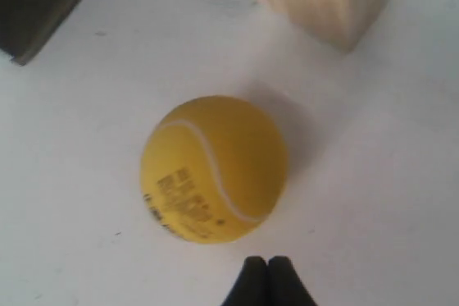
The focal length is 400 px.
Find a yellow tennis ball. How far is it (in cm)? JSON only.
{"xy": [214, 171], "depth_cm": 14.4}
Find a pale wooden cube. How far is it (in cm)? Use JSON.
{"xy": [338, 20], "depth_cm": 18.8}
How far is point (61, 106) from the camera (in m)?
0.23
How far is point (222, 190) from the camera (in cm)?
14.5
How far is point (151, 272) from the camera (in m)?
0.20
